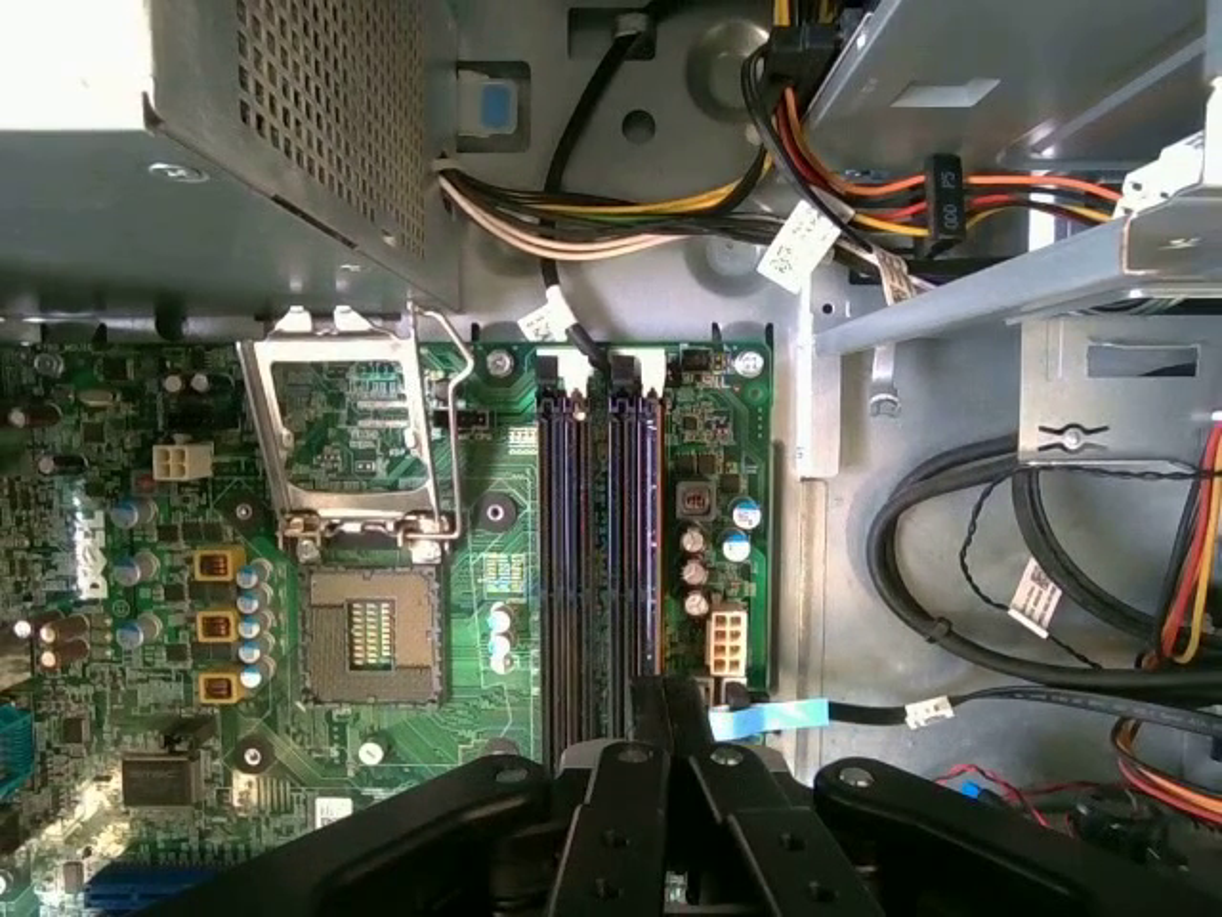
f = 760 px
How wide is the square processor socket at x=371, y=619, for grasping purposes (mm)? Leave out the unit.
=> 40
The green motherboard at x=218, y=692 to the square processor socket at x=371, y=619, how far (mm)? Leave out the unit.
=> 49
